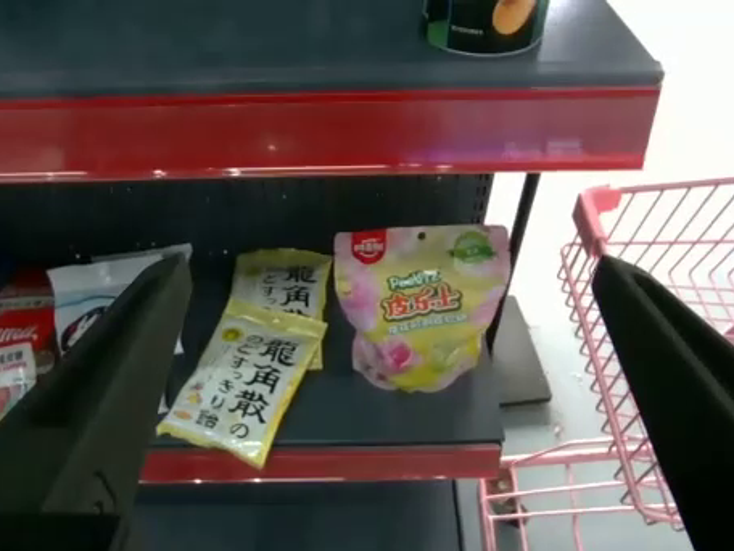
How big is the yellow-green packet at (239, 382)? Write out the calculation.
Actual size: about 18.2 cm
Endpoints: (210, 446), (274, 310)
Apparent size = sqrt((274 - 210)^2 + (446 - 310)^2) = 150 px
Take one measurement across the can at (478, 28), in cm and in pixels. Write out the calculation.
Actual size: about 5.9 cm
Endpoints: (424, 28), (543, 28)
Apparent size = 543 - 424 = 119 px
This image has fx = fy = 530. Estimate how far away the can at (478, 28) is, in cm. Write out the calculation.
Depth = focal length * actual size / apparent size = 530 * 5.9 / 119 = 26.3 cm
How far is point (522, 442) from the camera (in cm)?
109.8
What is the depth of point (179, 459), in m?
0.58
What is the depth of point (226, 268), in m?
0.74
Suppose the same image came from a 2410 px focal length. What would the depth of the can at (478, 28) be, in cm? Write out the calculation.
Depth = focal length * actual size / apparent size = 2410 * 5.9 / 119 = 119.5 cm
